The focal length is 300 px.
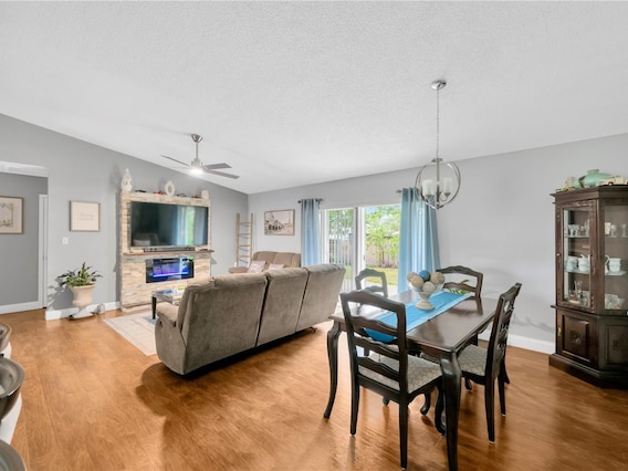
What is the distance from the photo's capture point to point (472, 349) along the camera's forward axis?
2.40 meters

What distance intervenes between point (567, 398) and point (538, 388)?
211 millimetres

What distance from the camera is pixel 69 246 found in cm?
530

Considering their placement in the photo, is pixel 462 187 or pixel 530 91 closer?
pixel 530 91

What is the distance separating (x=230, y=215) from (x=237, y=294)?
192 inches

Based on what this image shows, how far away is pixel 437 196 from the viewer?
8.34ft

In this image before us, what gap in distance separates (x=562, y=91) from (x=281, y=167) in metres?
3.88

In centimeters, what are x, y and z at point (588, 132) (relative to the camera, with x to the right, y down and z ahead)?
(287, -108, 309)

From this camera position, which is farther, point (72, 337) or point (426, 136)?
point (72, 337)

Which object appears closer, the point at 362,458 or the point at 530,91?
the point at 362,458

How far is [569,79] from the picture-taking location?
2.35 m

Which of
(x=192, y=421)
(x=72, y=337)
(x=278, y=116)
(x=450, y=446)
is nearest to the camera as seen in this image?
(x=450, y=446)

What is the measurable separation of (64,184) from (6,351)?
503cm

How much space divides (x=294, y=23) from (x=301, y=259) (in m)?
4.57

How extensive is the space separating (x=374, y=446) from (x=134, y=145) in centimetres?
572

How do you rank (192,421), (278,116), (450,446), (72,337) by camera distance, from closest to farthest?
(450,446), (192,421), (278,116), (72,337)

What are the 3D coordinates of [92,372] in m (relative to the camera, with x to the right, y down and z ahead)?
(-2.27, 1.40, 3.14)

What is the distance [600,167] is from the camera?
317 cm

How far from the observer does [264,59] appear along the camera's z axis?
2573 millimetres

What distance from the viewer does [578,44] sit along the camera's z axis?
2.00 metres

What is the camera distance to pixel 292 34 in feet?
7.42

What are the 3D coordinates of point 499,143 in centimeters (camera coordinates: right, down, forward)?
(221, -110, 355)

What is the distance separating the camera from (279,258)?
21.3ft
